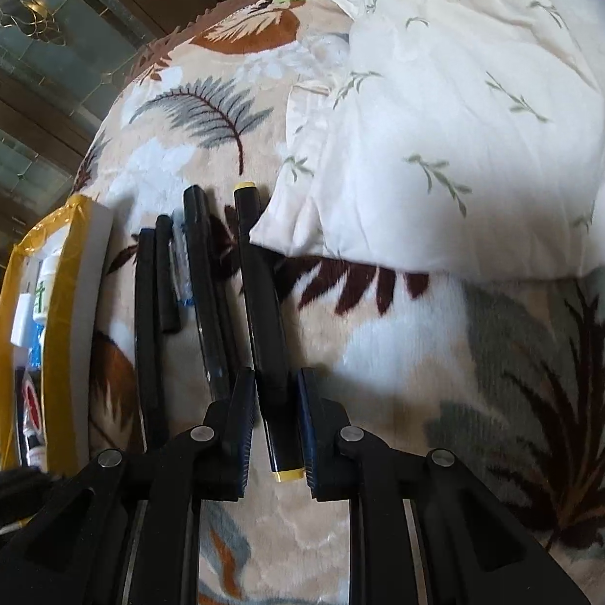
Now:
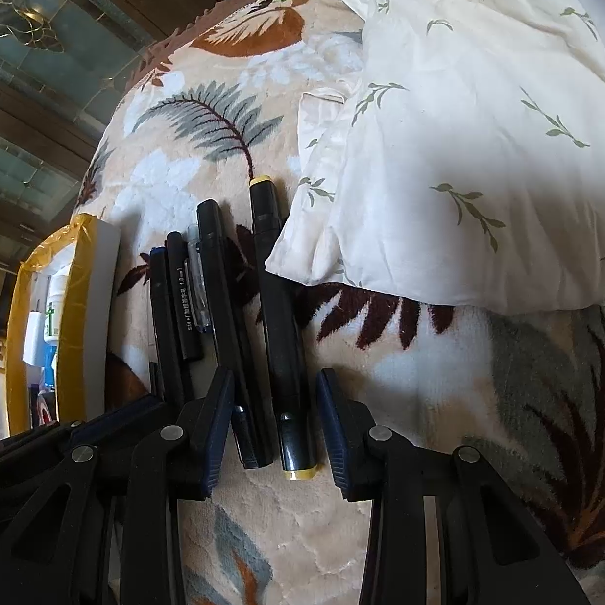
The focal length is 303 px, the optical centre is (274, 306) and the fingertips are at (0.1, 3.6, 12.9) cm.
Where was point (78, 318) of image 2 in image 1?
[68, 292]
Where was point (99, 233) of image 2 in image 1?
[93, 214]
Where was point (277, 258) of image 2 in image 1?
[260, 228]
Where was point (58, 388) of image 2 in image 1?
[44, 362]
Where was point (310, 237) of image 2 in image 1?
[292, 208]
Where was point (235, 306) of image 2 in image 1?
[216, 282]
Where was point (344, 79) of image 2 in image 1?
[332, 73]
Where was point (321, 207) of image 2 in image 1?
[303, 183]
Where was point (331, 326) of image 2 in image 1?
[311, 294]
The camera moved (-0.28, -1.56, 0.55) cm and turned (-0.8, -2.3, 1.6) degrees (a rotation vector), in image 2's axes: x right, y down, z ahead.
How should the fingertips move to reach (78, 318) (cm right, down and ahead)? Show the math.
Same point in image 1: (68, 292)
Lens distortion: too large to triangulate
Depth ≈ 17.1 cm
Right of the camera ≈ -13.0 cm
Down from the camera ≈ 0.8 cm
Offset = (right, down, depth) - fingertips = (-13.0, 0.8, 17.1) - (0.1, 3.6, 12.9) = (-13.1, -2.8, 4.2) cm
Between the fingers? no
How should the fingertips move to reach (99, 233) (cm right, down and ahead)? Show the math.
Same point in image 1: (93, 214)
Lens distortion: too large to triangulate
Depth ≈ 19.2 cm
Right of the camera ≈ -12.9 cm
Down from the camera ≈ -5.3 cm
Offset = (right, down, depth) - fingertips = (-12.9, -5.3, 19.2) - (0.1, 3.6, 12.9) = (-13.0, -8.9, 6.3) cm
Between the fingers? no
